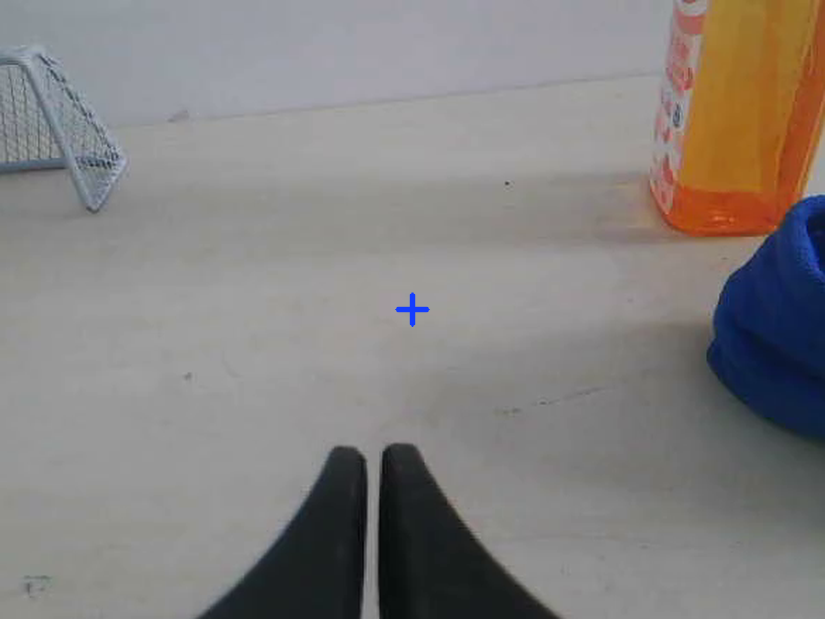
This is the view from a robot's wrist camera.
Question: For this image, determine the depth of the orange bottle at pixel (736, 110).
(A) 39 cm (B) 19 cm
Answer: (A) 39 cm

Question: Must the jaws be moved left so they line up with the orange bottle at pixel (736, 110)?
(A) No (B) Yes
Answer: (A) No

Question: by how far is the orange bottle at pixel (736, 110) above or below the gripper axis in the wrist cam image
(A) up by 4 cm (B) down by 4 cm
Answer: (A) up by 4 cm

